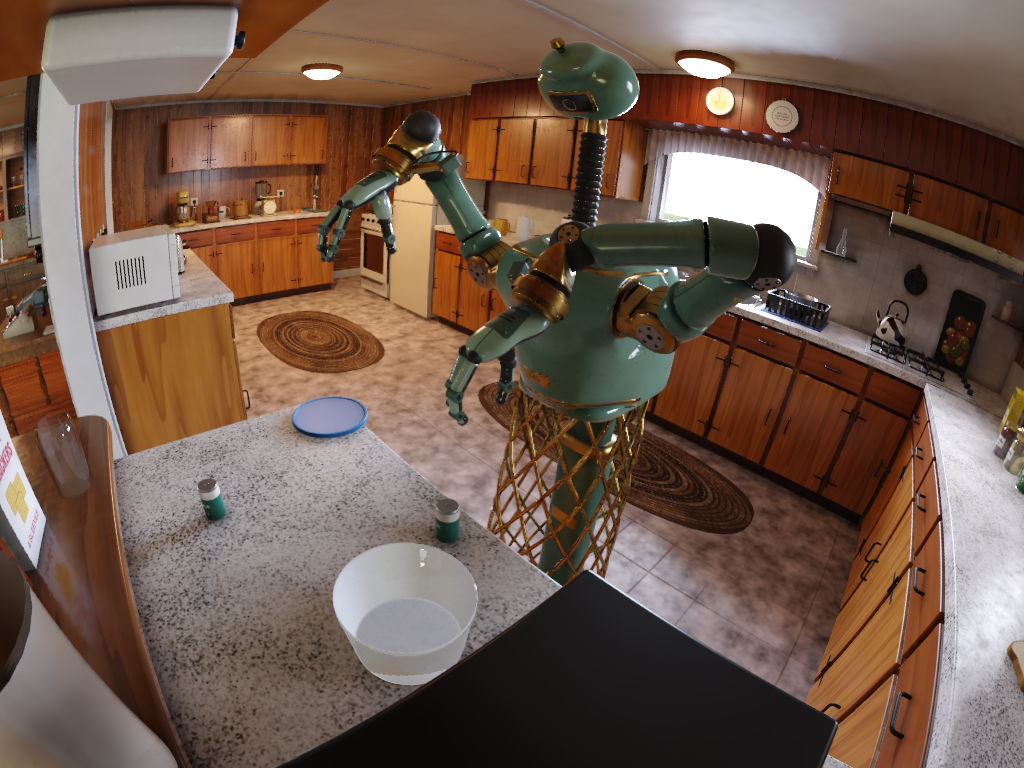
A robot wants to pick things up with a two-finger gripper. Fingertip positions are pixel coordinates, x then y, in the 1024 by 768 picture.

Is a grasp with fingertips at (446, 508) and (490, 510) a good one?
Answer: No

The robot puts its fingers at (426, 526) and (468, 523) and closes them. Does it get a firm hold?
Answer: Yes

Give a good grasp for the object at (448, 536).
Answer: [[428, 521], [466, 522]]

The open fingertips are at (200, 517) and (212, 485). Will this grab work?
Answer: Yes

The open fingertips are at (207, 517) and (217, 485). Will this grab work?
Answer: Yes

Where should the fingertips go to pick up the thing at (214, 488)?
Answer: [[195, 505], [228, 496]]

